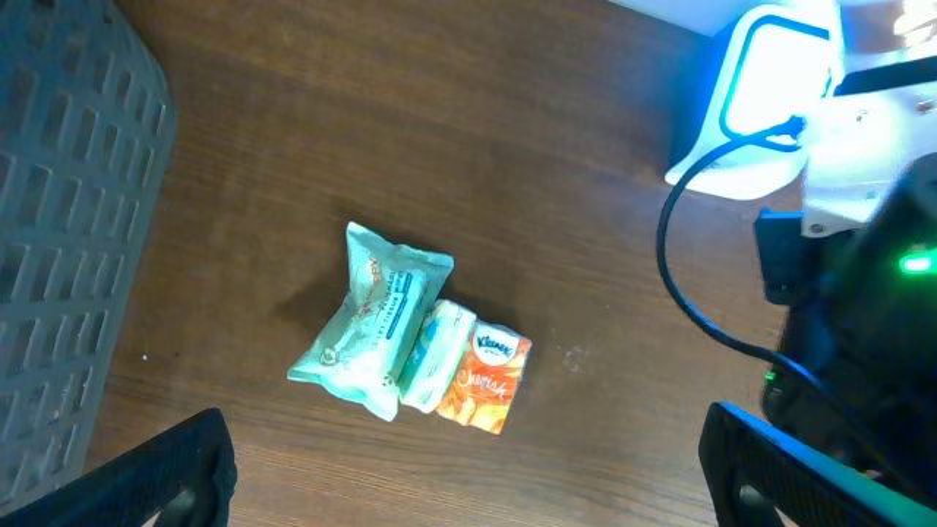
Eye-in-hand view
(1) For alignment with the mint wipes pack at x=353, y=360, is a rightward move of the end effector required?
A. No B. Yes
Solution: A. No
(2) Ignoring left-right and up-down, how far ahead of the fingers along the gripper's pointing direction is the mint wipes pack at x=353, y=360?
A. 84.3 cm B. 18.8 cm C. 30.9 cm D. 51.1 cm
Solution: B. 18.8 cm
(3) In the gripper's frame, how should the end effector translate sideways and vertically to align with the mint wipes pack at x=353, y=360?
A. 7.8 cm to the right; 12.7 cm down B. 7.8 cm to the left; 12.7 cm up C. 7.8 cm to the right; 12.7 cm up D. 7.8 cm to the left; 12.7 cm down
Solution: D. 7.8 cm to the left; 12.7 cm down
